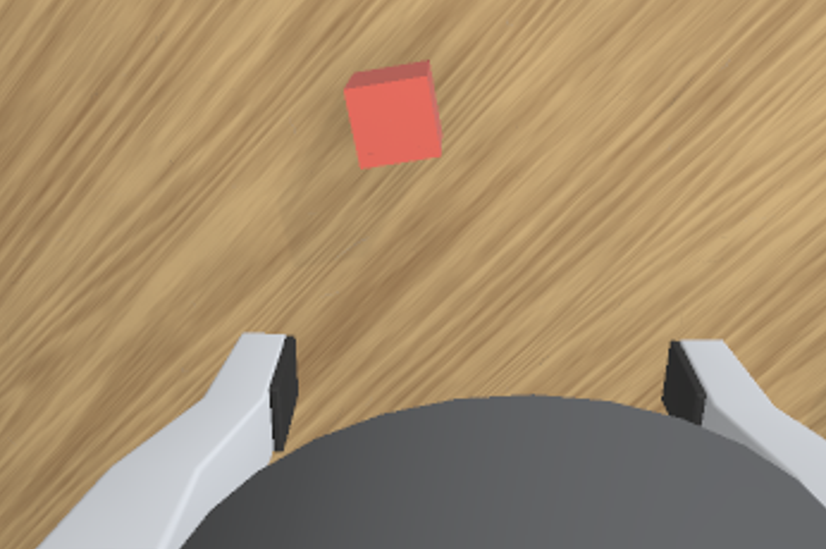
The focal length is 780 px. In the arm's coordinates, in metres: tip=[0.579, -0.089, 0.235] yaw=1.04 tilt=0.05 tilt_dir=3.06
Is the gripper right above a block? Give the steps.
Block: at (395, 115)
Spot straight below the gripper: (464, 90)
Offset right in the image ~ -0.032 m
Offset up in the image ~ -0.003 m
Image right, in the arm's axes = (cos(yaw), sin(yaw)) = (cos(1.04), sin(1.04)) = (0.506, 0.862)
Image up, in the arm's axes = (-sin(yaw), cos(yaw)) = (-0.862, 0.506)
Move = offset right * image right + offset up * image up = -0.032 * (0.506, 0.862) + (-0.003) * (-0.862, 0.506) = (-0.014, -0.029) m
New position = tip + move = (0.579, -0.089) + (-0.014, -0.029) = (0.565, -0.118) m
Distance to move = sqrt((-0.014)**2 + (-0.029)**2) = 0.032 m
Lined up (within 0.02 m)? 0.032 >= 0.02, so no
